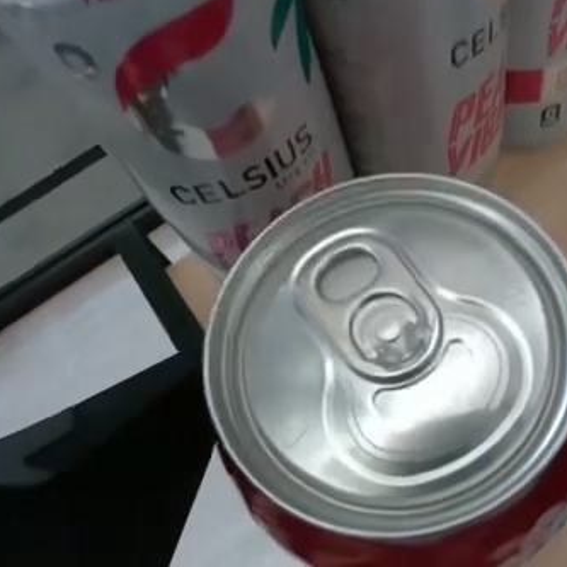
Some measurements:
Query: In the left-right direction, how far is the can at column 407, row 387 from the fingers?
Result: Left: 0.4 cm
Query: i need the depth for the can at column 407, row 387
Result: Approximately 7.5 cm
